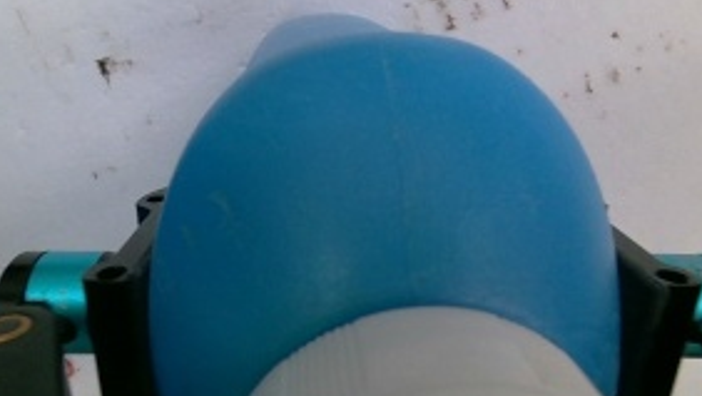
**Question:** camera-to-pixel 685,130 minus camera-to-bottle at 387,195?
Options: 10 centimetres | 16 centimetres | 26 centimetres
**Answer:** 16 centimetres

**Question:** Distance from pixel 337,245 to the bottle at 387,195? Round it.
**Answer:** 1 centimetre

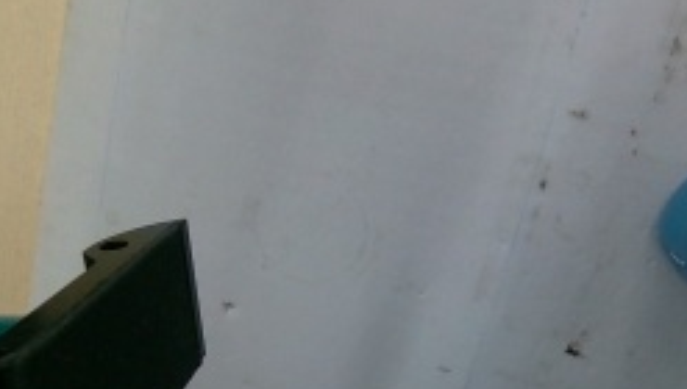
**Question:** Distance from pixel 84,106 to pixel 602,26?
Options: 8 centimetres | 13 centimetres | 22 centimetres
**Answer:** 22 centimetres

